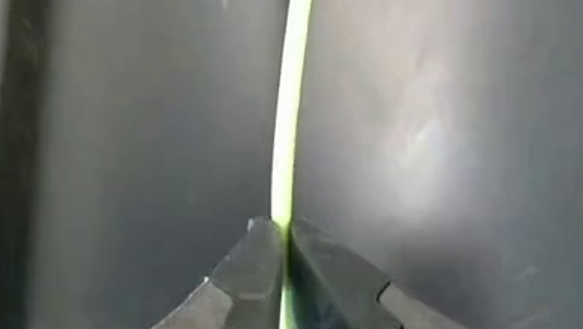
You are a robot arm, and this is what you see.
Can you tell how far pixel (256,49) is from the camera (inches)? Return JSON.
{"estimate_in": 5.3}
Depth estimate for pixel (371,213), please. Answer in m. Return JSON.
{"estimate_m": 0.135}
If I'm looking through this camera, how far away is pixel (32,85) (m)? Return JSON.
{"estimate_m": 0.130}
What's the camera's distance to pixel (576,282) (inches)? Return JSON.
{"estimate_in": 5.5}
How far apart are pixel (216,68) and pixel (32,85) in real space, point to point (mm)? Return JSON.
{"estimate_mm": 52}
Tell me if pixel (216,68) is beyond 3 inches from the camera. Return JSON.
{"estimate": true}
